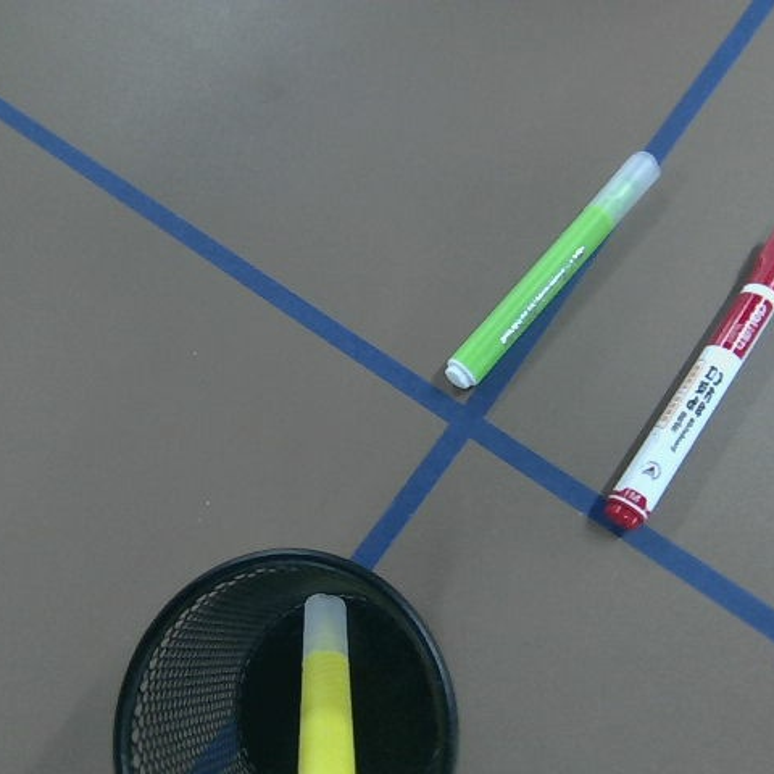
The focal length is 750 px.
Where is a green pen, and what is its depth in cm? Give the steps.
Pixel: (489, 342)
Edge pixels: (454, 382), (654, 157)
Size in pixels = sqrt((654 - 454)^2 + (382 - 157)^2) = 301 px
Real size ≈ 13.5 cm
Distance from the camera = focal length * real size / size in pixels = 750 * 13.5 / 301 = 33.6 cm
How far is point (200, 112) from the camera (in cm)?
38.3
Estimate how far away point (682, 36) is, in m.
0.361
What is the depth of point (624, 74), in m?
0.358
